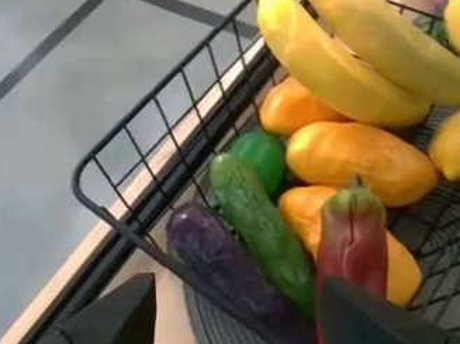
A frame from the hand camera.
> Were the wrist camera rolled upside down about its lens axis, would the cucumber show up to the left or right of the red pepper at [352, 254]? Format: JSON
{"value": "right"}
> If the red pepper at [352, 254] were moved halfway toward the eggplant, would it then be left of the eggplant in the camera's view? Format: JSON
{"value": "no"}
